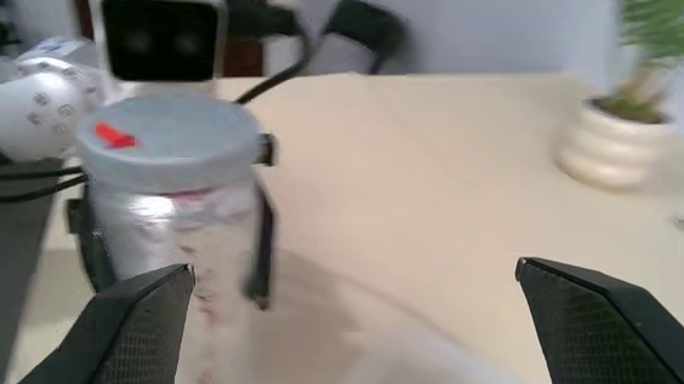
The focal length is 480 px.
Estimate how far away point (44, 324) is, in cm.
30.3
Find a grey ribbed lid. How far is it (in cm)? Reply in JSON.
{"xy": [165, 143], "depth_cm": 13.3}
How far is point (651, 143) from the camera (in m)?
0.497
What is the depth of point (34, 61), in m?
0.245
